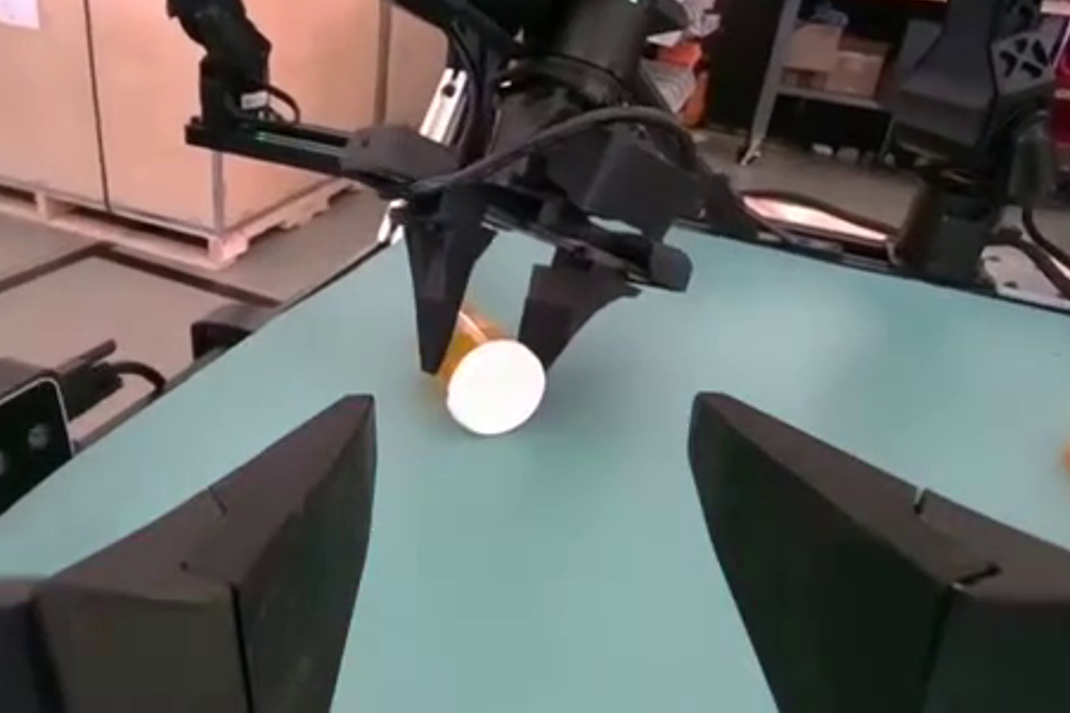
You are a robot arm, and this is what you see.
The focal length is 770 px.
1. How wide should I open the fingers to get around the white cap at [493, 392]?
approx. 4.4 centimetres
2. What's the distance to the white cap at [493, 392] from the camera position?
approx. 34.3 centimetres
